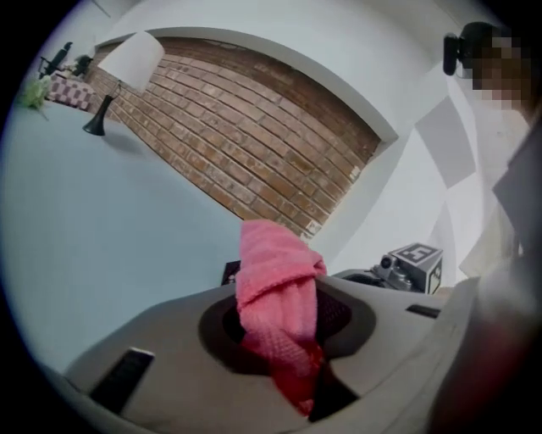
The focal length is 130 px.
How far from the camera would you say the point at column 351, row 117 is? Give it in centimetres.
45.4
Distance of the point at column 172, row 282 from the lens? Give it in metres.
0.137
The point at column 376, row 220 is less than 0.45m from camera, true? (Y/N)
Y
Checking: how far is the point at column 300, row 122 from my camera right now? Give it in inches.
18.0
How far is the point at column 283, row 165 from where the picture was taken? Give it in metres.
0.489
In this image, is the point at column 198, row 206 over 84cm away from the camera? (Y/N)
N
